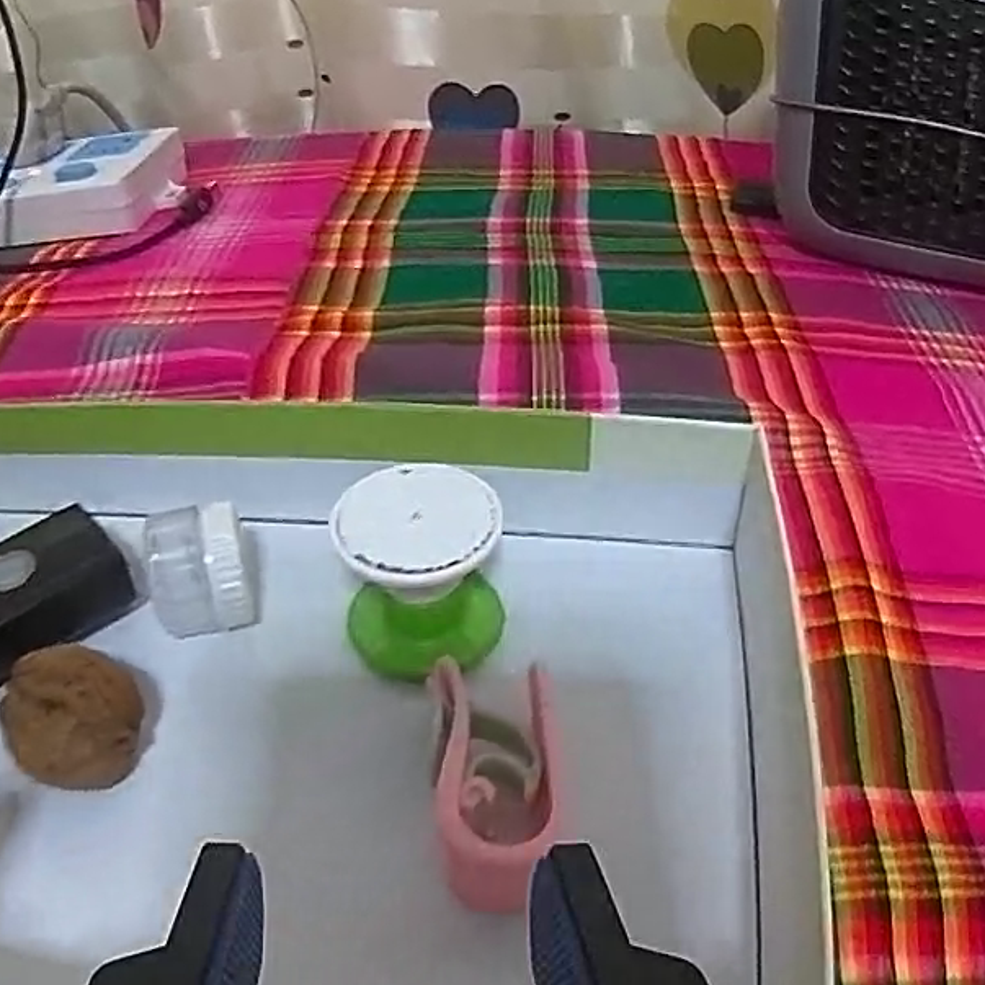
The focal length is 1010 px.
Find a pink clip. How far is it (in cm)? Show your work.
Location: (497, 806)
Opposite edges: (435, 787), (559, 781)
Span in pixels = √((559 − 435)² + (787 − 781)²) = 124 px
Physical span ≈ 2.1 cm
Depth = focal length × physical span / span in pixels = 1010 × 2.1 / 124 = 17.1 cm
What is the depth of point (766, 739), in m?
0.172
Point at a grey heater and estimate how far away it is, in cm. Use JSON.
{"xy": [933, 75], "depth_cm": 26.9}
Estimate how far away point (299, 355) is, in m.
0.299
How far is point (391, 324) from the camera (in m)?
0.314
